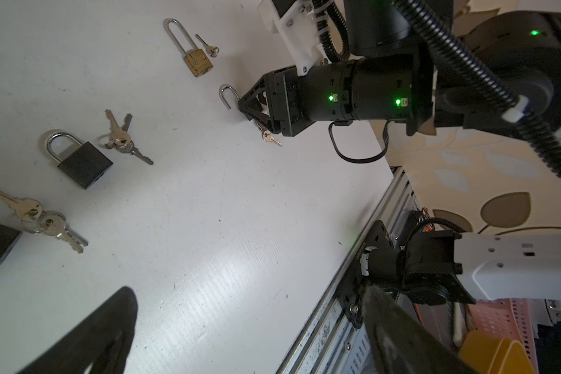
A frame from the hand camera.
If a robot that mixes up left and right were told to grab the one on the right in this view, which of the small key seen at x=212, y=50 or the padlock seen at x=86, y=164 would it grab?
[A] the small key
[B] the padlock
B
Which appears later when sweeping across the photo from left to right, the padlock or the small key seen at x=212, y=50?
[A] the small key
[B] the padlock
A
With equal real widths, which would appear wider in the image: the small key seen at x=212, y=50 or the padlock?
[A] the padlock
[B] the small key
A
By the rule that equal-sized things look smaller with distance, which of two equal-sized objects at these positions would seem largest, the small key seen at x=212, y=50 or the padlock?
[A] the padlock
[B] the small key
A
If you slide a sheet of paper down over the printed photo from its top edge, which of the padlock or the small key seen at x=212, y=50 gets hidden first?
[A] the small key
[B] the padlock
A
